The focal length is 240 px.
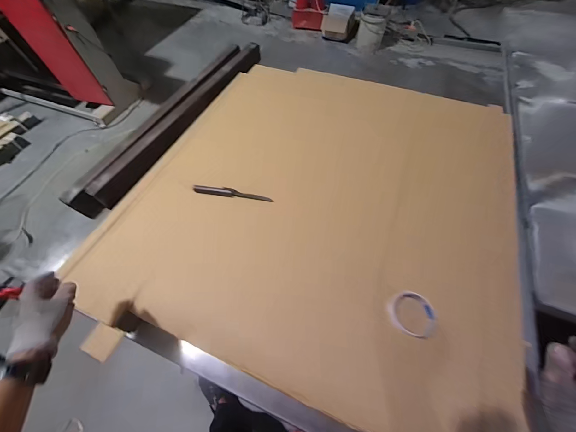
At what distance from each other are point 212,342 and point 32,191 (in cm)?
213.7

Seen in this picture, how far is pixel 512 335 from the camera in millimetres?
543

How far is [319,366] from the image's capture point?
0.57m

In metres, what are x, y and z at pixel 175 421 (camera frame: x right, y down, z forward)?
(-0.600, 1.094, 1.291)

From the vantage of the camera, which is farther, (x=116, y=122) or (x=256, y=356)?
(x=116, y=122)

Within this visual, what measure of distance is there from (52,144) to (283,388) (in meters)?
2.65

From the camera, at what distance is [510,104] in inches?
40.03

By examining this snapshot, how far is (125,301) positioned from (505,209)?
3.115 feet

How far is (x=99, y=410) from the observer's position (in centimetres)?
117.6

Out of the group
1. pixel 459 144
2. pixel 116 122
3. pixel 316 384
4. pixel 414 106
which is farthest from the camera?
pixel 116 122

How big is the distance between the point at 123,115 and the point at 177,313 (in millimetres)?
2387

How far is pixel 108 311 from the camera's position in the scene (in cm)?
53.4

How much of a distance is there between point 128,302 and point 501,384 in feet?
2.60

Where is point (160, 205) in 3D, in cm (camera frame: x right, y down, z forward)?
(-35.4, -2.9, 67.4)

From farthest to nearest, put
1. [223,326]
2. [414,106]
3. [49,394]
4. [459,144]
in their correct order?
[49,394] > [414,106] > [459,144] > [223,326]

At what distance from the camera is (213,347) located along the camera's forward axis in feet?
1.99

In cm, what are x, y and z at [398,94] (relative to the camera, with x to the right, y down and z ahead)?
(44.2, -48.6, 97.0)

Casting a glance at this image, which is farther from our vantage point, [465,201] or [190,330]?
[465,201]

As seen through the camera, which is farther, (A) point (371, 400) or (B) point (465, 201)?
(B) point (465, 201)

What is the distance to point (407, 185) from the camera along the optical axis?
34.82 inches

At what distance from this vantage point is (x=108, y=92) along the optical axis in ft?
6.85

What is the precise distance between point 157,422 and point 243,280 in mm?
1222

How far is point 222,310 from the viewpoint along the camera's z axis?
633 mm
